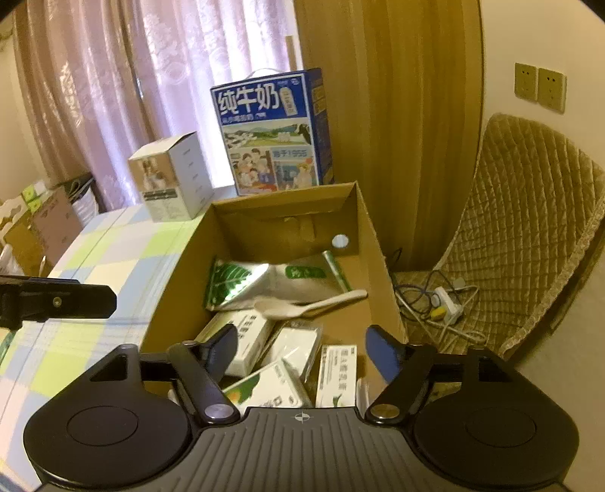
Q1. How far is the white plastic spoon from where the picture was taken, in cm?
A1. It's about 34.9 centimeters away.

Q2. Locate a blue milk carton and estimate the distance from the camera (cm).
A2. x=272, y=133, 52.7 centimeters

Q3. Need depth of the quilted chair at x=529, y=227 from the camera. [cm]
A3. The depth is 44.7 centimeters.

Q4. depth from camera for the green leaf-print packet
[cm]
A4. Its depth is about 35.1 centimeters.

